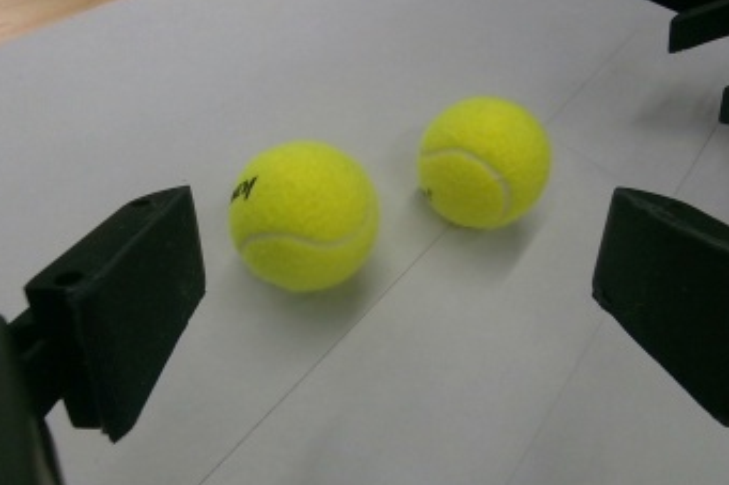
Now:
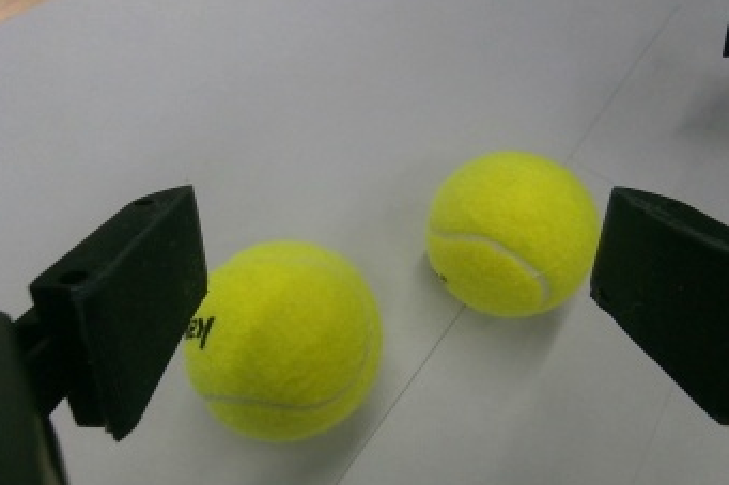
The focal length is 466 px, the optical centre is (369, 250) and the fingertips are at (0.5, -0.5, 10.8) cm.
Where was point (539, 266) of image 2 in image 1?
[500, 170]
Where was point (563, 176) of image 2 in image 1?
[521, 110]
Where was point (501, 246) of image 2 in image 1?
[471, 155]
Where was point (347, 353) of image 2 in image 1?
[352, 209]
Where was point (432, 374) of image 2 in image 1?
[419, 274]
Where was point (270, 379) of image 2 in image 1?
[295, 215]
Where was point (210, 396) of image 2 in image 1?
[248, 236]
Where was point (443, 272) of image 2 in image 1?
[429, 185]
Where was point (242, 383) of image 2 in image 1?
[274, 218]
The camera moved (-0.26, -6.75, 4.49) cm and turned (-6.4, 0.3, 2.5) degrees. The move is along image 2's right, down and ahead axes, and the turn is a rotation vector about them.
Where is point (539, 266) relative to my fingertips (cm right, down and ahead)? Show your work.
Match in image 1: (500, 170)
Lens distortion: small
With the camera's turn undone = (500, 170) rotated by (6.4, -0.3, -2.5) degrees = (496, 110)
Disparity in y = 110 − 266 = -156 px
Pixels from centre = 110 − 250 = -140 px
Depth = (focal length × move down − pixels from centre × move ahead) / disparity = (466 × (-6.75) − (-140) × 4.49) / (-156) = (-3145.5 − (-628.6)) / (-156) = -2516.9 / (-156) = 16.1 cm
Right of the camera = (x − centre x) × depth / focal length = (539 − 369) × 16.1 / 466 = 5.9 cm
Down from the camera = (y − centre y) × depth / focal length = (266 − 250) × 16.1 / 466 = 0.6 cm
From the fingertips = (right, down, depth) − fingertips = (5.9, 0.6, 16.1) − (0.5, -0.5, 10.8) = (5.4, 1.1, 5.3) cm
Between the fingers? no
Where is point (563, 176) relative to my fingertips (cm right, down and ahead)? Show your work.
Match in image 1: (521, 110)
Lens distortion: small
With the camera's turn undone = (521, 110) rotated by (6.4, -0.3, -2.5) degrees = (517, 44)
Disparity in y = 44 − 176 = -132 px
Pixels from centre = 44 − 250 = -206 px
Depth = (focal length × move down − pixels from centre × move ahead) / disparity = (466 × (-6.75) − (-206) × 4.49) / (-132) = (-3145.5 − (-924.94)) / (-132) = -2220.56 / (-132) = 16.8 cm
Right of the camera = (x − centre x) × depth / focal length = (563 − 369) × 16.8 / 466 = 7.0 cm
Down from the camera = (y − centre y) × depth / focal length = (176 − 250) × 16.8 / 466 = -2.7 cm
From the fingertips = (right, down, depth) − fingertips = (7.0, -2.7, 16.8) − (0.5, -0.5, 10.8) = (6.5, -2.2, 6.0) cm
Between the fingers? no
